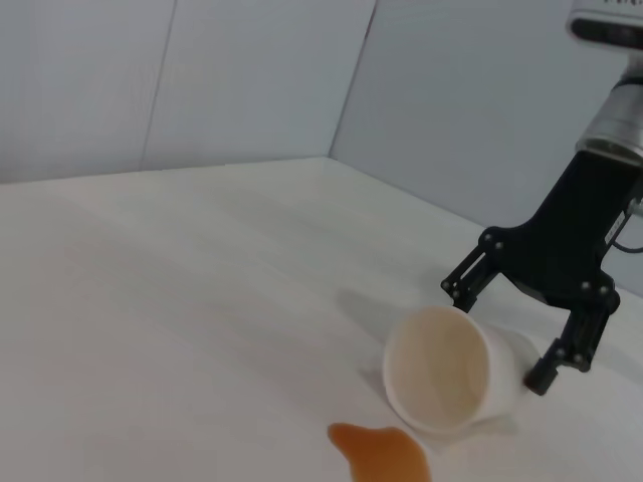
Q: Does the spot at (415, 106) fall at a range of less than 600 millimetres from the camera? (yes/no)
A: no
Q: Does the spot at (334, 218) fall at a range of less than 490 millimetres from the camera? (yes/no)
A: no
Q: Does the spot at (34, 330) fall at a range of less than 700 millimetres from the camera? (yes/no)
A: yes
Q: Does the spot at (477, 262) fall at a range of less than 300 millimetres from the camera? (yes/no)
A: no
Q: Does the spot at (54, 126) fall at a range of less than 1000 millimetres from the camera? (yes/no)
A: yes
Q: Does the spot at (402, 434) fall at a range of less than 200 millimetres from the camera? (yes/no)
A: no
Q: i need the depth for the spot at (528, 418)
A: 416 millimetres
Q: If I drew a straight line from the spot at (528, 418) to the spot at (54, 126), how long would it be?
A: 427 millimetres
